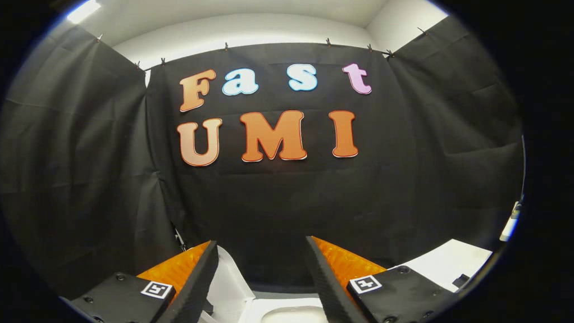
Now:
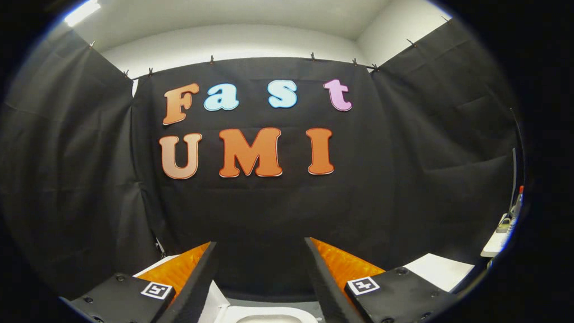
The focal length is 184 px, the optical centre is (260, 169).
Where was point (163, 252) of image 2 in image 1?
[182, 244]
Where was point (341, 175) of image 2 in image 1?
[366, 158]
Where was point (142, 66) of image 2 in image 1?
[154, 57]
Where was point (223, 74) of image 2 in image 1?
[239, 60]
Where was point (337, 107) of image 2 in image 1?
[357, 90]
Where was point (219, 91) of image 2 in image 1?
[237, 76]
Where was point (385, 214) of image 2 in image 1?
[408, 199]
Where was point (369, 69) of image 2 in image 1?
[385, 54]
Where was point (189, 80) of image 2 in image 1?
[205, 67]
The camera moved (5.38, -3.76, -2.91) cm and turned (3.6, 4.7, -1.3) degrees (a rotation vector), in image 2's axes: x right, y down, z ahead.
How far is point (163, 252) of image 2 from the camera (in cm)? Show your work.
Match in image 1: (182, 244)
Lens distortion: too large to triangulate
Estimated depth ≈ 113.1 cm
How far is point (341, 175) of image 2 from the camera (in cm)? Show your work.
Match in image 1: (366, 158)
Lens distortion: too large to triangulate
Estimated depth ≈ 104.5 cm
